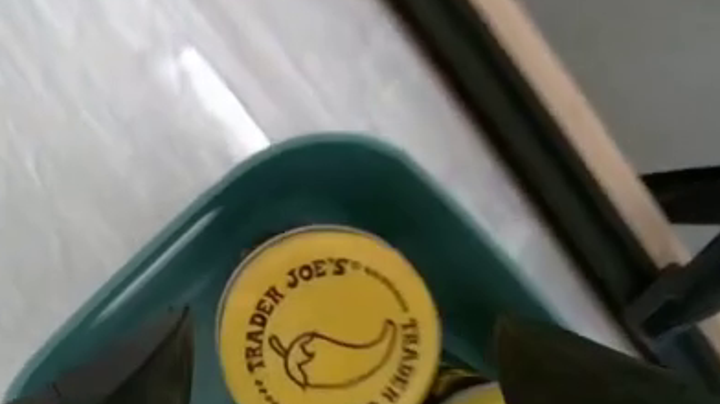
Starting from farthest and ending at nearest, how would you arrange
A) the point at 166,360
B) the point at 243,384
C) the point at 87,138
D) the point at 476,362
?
the point at 476,362, the point at 87,138, the point at 243,384, the point at 166,360

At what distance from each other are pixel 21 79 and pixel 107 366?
0.186 metres

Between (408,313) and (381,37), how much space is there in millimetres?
148

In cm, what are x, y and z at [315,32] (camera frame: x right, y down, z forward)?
(-1.9, -6.9, 24.1)

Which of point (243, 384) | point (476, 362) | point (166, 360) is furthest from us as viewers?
point (476, 362)

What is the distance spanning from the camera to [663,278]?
24.4 centimetres

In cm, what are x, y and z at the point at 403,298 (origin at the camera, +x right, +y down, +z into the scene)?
(0.9, 2.1, 13.1)

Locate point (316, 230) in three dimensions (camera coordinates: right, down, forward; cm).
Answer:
(-1.0, 0.6, 12.9)

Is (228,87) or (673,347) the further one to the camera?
(673,347)

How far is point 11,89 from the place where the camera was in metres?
0.215

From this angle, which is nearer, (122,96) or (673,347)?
(122,96)

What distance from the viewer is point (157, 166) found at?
0.226m

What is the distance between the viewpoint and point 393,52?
9.77 inches

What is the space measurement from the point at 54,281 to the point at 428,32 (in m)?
0.179

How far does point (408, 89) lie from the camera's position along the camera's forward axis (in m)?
0.249

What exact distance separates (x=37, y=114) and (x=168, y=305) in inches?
3.53

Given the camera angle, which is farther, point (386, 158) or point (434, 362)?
point (386, 158)

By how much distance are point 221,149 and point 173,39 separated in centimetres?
4.7

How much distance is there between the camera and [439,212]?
174mm

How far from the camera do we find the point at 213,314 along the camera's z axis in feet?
0.741

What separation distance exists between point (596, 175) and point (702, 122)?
3.165ft

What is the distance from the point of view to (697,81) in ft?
3.497

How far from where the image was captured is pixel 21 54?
0.710 feet
